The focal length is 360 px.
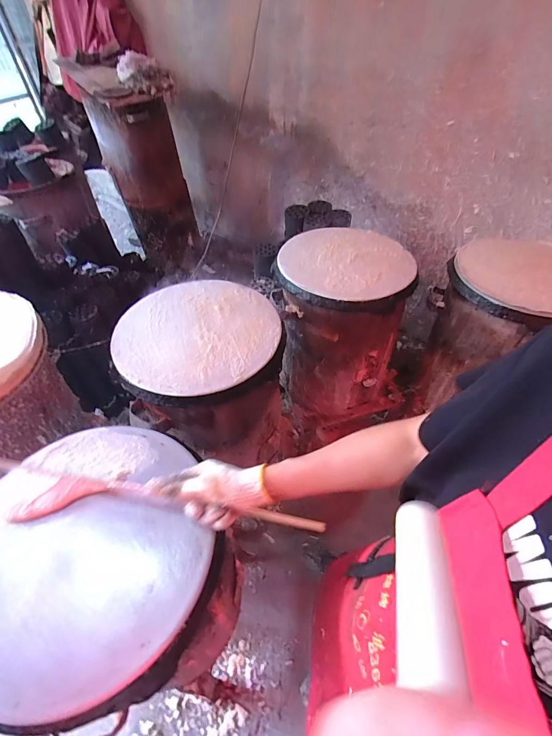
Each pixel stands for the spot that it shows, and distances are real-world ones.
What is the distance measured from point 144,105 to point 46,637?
188.5cm

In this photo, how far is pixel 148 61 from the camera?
1428mm

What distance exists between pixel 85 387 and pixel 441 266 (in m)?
1.707

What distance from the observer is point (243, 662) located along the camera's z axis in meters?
1.091

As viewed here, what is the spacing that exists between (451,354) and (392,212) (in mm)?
924

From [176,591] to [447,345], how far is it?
1.008 meters

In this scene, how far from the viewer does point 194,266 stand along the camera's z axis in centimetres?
237.5

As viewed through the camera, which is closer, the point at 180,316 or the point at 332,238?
the point at 180,316

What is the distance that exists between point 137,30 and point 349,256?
1911 millimetres

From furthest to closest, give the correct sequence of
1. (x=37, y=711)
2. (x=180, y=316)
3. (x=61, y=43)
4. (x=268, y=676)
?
(x=61, y=43) → (x=268, y=676) → (x=180, y=316) → (x=37, y=711)

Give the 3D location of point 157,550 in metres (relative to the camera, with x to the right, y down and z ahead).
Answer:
(-0.168, 0.260, 0.506)

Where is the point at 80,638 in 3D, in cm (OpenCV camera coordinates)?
(-24.3, 33.6, 44.2)

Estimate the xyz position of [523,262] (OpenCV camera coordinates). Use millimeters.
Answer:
(714, -303, 1025)

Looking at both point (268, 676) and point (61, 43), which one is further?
point (61, 43)

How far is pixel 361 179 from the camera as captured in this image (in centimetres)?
169.3

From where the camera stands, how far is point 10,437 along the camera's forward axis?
79.2cm

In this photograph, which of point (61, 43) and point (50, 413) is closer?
point (50, 413)

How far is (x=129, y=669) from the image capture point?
42.3cm

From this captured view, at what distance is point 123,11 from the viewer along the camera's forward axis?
5.885ft

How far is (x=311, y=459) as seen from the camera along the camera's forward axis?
46.0 cm

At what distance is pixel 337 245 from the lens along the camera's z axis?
1.041 meters

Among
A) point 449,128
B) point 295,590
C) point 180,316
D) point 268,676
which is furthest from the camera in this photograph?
point 449,128

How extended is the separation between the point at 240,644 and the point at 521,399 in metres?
1.244
